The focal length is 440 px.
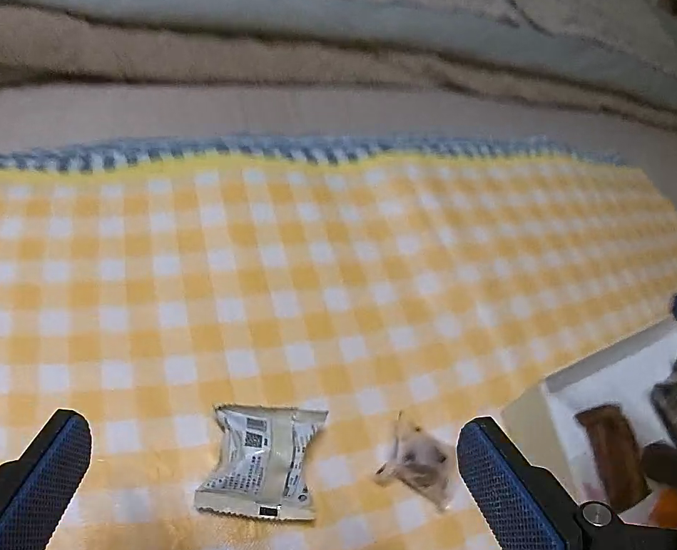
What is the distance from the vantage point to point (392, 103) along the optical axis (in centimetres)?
54.3

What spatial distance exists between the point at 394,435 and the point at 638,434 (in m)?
0.223

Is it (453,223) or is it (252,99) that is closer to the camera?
(453,223)

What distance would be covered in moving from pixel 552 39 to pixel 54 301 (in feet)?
2.584

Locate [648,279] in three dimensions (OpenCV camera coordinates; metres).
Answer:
(0.352, 0.000, 0.435)

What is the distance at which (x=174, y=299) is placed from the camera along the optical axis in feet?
0.885

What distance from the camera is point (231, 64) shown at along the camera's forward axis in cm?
46.3

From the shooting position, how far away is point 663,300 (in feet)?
1.392

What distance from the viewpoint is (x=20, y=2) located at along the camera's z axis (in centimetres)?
31.9

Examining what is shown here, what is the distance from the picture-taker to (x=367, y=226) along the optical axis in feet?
1.187

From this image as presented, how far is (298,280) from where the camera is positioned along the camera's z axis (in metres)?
0.311

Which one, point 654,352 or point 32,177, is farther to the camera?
point 654,352

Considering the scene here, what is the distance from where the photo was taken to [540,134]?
2.012 feet

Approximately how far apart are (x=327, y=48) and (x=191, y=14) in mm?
166

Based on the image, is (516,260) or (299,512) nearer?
(299,512)

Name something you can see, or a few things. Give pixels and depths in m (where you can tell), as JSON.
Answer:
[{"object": "folded blanket", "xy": [272, 6], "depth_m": 0.457}, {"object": "white snack packet", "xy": [263, 464], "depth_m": 0.222}, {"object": "small clear wrapped sweet", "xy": [419, 461]}, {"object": "yellow checked cloth", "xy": [244, 277], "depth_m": 0.298}]

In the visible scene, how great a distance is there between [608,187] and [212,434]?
1.801ft

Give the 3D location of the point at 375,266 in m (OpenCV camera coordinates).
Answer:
(0.027, -0.006, 0.339)
